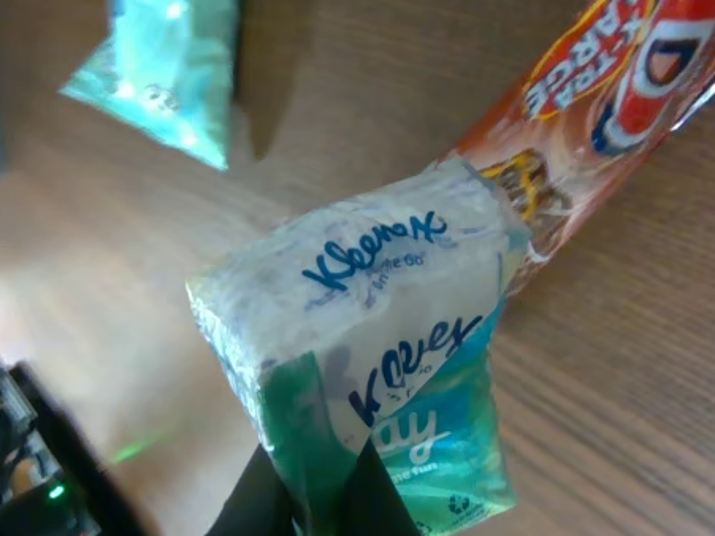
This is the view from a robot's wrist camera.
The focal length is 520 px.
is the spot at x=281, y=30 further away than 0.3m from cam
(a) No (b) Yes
a
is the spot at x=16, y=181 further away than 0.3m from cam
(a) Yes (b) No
a
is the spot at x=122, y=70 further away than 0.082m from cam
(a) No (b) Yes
b
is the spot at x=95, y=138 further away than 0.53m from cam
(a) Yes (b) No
b
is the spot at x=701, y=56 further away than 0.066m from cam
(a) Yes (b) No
a
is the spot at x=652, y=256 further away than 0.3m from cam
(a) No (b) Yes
a
